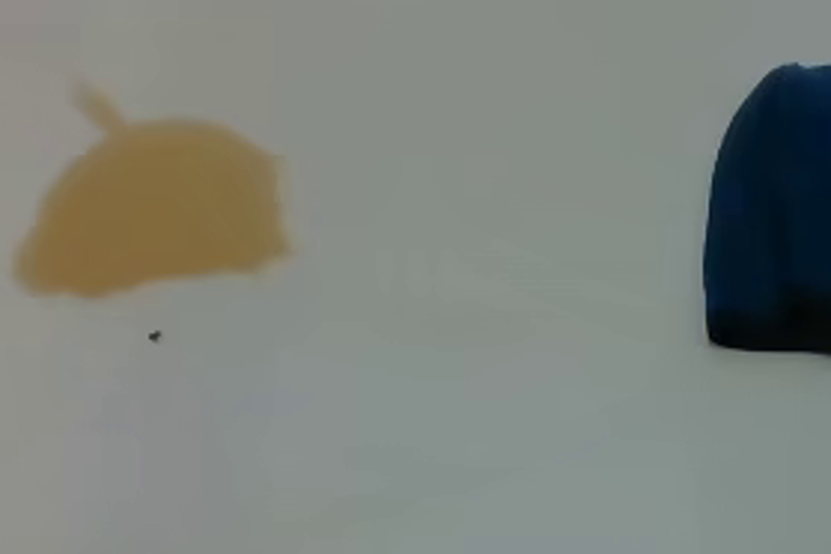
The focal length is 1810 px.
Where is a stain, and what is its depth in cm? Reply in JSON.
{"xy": [174, 198], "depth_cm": 61.6}
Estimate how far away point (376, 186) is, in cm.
61.7
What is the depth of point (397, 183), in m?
0.62
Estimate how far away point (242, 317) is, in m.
0.59
